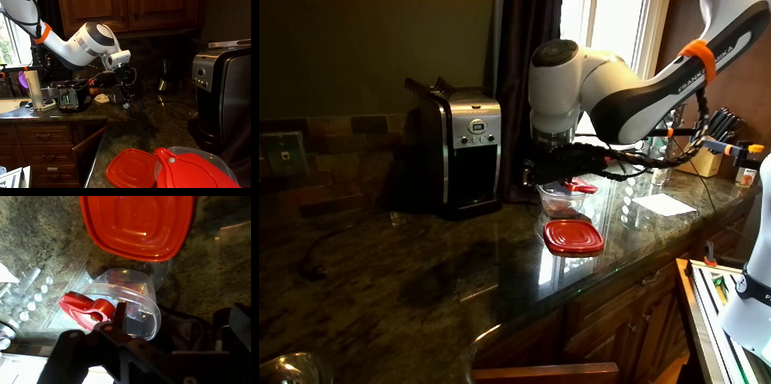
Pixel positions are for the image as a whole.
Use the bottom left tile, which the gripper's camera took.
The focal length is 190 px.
**Question:** Tell me how far it is between the spot at 131,252 and the lid at 138,219. In cm, please. Answer in JSON.
**Answer:** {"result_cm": 6.6}

**Question:** From where the camera is, is the spot at 8,309 the more distant one compared to the spot at 131,252? Answer in JSON.
**Answer:** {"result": true}

**Question:** The spot at 216,292 and the lid at 138,219: which is further from the camera? Answer in JSON.
**Answer:** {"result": "spot at 216,292"}

**Question:** From the camera, how far is the spot at 179,288? In cm, please. Answer in JSON.
**Answer:** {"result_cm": 39.0}

**Question:** So how far away from us is the spot at 11,343 in this picture? In cm, please. Answer in JSON.
**Answer:** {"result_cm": 119.8}

**Question:** How far from the camera would you say the spot at 242,262 is? In cm, please. Answer in JSON.
**Answer:** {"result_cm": 29.5}

